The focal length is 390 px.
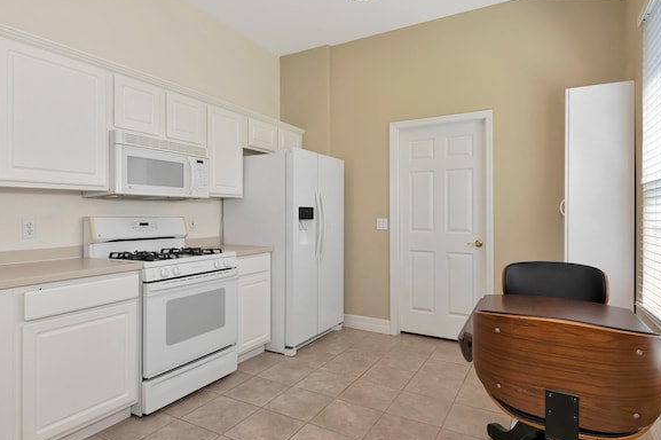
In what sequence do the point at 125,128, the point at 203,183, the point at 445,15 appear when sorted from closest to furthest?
1. the point at 125,128
2. the point at 203,183
3. the point at 445,15

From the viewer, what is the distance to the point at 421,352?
3448 millimetres

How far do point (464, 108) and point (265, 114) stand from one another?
211cm

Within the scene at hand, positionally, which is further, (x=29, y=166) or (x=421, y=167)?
(x=421, y=167)

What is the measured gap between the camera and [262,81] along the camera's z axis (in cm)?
432

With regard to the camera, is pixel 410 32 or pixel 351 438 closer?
pixel 351 438

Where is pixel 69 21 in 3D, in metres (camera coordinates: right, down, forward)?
(-1.72, -1.30, 2.55)

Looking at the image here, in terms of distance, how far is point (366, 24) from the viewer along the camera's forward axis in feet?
12.6

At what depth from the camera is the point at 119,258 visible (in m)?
2.51

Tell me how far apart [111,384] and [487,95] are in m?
3.62

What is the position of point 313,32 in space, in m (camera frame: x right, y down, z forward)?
(-0.18, -1.91, 3.98)

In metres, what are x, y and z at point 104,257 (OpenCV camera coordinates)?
(-1.54, 0.25, 2.60)

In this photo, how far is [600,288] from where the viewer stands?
206 cm

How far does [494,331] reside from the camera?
4.54 ft

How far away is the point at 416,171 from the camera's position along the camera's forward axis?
3.91m

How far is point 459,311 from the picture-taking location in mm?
3700

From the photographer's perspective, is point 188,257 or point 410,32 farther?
point 410,32

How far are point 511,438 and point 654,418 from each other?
952 millimetres

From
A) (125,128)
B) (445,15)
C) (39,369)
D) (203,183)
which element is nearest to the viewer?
(39,369)

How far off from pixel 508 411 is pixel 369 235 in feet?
8.97

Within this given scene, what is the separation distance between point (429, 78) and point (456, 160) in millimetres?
859

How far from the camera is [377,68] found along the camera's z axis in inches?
160

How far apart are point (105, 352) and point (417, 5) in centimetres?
362
